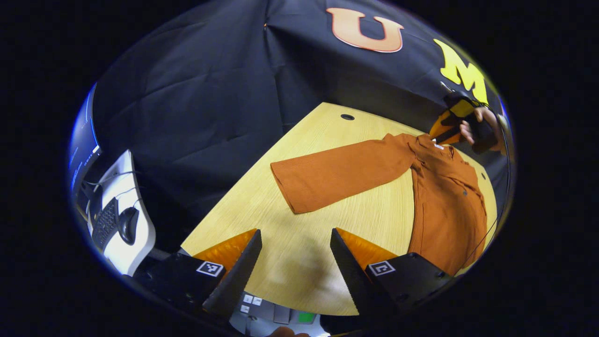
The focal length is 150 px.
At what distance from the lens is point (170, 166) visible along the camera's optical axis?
51.6 cm

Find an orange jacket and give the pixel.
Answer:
(444, 211)

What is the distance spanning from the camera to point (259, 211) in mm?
222

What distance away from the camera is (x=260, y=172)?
0.284 m

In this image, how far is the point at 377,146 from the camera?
0.361 meters

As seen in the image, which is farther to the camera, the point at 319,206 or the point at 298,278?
the point at 319,206

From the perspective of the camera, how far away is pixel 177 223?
69.2cm

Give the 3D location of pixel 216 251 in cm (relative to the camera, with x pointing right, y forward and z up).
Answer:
(-6.3, 8.9, -7.1)

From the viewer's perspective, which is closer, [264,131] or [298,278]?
[298,278]

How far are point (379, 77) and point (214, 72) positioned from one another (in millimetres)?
612

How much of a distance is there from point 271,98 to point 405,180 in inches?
24.02

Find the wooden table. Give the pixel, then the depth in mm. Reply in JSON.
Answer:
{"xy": [262, 196], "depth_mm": 244}

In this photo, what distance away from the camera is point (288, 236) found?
0.195m

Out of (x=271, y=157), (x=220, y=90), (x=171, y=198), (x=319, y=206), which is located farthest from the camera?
(x=171, y=198)

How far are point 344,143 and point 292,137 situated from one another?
0.141 metres

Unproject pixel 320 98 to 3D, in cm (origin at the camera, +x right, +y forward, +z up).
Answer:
(10.1, 57.7, 36.2)

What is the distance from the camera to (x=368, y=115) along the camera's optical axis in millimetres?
528

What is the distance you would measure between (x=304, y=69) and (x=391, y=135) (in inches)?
17.54

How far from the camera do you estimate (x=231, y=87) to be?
46.5 centimetres
